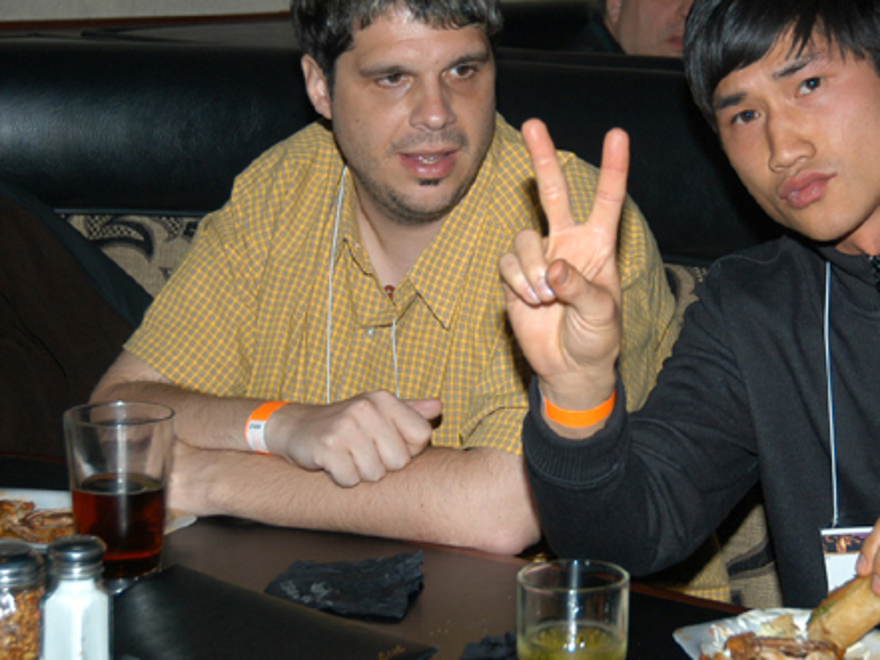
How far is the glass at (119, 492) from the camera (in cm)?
172.0
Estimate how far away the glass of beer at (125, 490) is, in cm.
172.0
